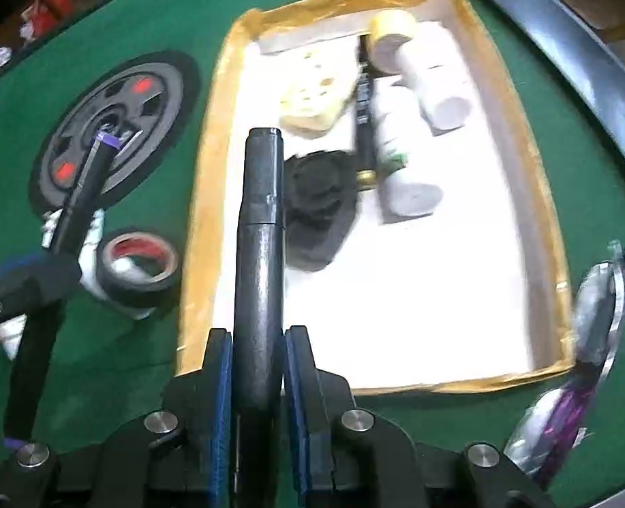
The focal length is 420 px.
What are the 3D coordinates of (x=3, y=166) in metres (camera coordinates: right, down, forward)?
(-0.397, -0.114, 0.433)

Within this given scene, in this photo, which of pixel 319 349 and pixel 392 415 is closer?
pixel 392 415

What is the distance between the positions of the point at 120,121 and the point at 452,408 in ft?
1.246

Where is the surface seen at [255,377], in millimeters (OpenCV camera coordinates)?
(-15, 33, 109)

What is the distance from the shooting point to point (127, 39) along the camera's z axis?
463 mm

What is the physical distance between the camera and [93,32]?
20.68 inches

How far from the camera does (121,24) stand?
0.497 m

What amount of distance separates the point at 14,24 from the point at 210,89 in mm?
2212

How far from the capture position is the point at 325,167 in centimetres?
23.7

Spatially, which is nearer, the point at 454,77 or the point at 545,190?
the point at 545,190

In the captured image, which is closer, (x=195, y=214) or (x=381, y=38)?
(x=195, y=214)

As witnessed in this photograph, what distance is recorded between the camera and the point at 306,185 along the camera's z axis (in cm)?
23.5

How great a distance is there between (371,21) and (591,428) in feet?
0.956

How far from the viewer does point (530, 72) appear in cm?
25.7

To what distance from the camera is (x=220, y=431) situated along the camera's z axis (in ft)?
0.259

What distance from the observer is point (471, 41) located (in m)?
0.264

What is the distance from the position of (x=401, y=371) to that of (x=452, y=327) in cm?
3.4

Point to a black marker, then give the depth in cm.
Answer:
(260,238), 12.2 cm
